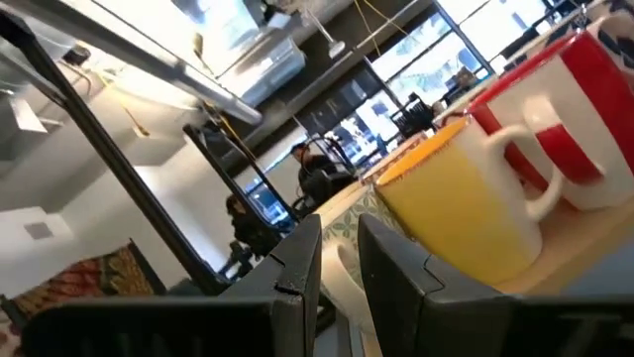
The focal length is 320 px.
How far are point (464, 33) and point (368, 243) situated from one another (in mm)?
4787

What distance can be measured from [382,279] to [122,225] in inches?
152.80

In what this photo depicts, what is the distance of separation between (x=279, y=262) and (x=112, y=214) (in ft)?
12.91

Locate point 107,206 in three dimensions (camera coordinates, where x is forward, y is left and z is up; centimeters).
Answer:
(336.7, 219.7, -28.9)

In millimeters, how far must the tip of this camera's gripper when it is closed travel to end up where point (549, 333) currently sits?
75

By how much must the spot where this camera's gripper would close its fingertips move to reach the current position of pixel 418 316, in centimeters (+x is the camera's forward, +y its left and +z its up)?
(-5.0, -0.8, -0.7)

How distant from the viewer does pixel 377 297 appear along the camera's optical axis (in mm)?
85

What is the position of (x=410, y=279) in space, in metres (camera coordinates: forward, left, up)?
(0.064, -0.019, -0.020)

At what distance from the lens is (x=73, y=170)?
309.8 centimetres

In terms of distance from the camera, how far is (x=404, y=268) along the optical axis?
2.68 inches

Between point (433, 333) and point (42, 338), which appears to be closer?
point (42, 338)

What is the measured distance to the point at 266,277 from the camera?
2.56 inches

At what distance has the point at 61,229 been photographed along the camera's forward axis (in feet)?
10.97

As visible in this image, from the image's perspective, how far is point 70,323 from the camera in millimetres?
34

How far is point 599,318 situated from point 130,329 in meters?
0.05

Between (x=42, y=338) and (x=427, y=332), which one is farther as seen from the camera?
(x=427, y=332)

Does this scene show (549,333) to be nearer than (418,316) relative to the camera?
Yes

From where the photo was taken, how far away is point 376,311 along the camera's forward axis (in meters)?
0.09

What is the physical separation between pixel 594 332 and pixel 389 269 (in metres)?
0.04

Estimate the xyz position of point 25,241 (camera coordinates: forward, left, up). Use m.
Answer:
(3.015, 2.749, -0.587)

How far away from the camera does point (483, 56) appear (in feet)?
13.42

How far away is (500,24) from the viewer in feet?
13.33
